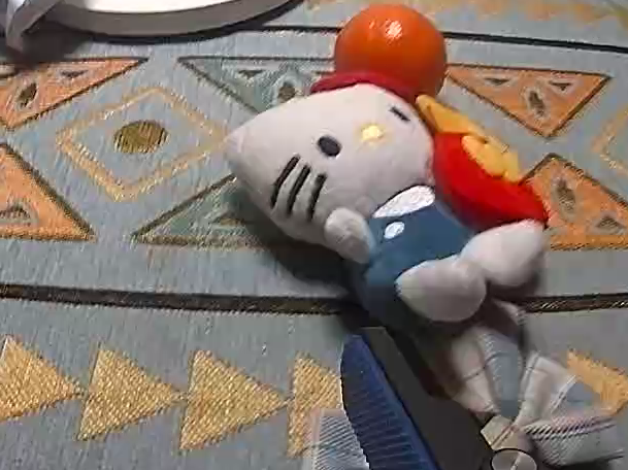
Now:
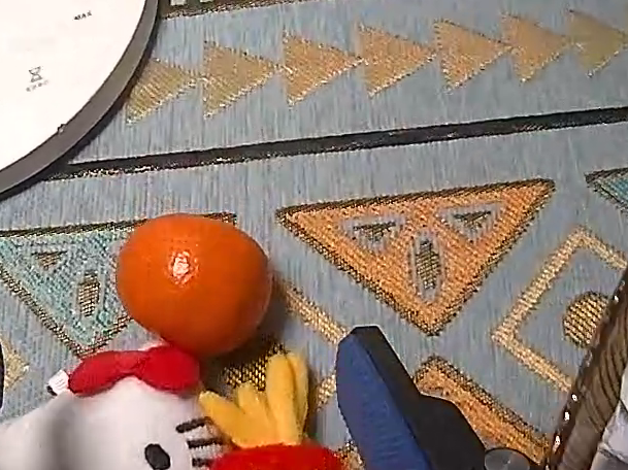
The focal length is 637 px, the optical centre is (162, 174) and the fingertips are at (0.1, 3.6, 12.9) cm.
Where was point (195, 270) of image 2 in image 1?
[406, 31]
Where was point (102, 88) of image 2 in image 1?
out of view
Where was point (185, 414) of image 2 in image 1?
[408, 109]
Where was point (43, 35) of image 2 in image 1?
out of view
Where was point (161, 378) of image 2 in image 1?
[389, 85]
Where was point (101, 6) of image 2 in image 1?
out of view
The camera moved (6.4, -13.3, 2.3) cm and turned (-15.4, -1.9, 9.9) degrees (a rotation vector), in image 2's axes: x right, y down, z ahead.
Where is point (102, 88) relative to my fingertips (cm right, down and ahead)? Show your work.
Match in image 1: out of view, so can't triangulate
Estimated depth ≈ 19.9 cm
Right of the camera = (x - centre x) × depth / focal length = (102 - 162) × 19.9 / 637 = -1.9 cm
Down from the camera = (y - centre y) × depth / focal length = (88 - 174) × 19.9 / 637 = -2.7 cm
Offset = (right, down, depth) - fingertips = (-1.9, -2.7, 19.9) - (0.1, 3.6, 12.9) = (-2.0, -6.3, 7.0) cm
Between the fingers? no
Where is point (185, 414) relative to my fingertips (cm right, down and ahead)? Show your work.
Match in image 1: (408, 109)
Lens distortion: noticeable, but triangulation still works here
With the camera's turn undone = (408, 109) rotated by (15.4, 1.9, -9.9) degrees = (421, -124)
Disparity in y = -124 - 414 = -538 px
Pixels from centre = -124 - 174 = -298 px
Depth = (focal length × move down - pixels from centre × move ahead) / disparity = (637 × (-13.3) - (-298) × 2.3) / (-538) = (-8472.1 - (-685.4)) / (-538) = -7786.7 / (-538) = 14.5 cm
Right of the camera ≈ 0.5 cm
Down from the camera ≈ 5.8 cm
Offset = (right, down, depth) - fingertips = (0.5, 5.8, 14.5) - (0.1, 3.6, 12.9) = (0.4, 2.2, 1.6) cm
Between the fingers? no
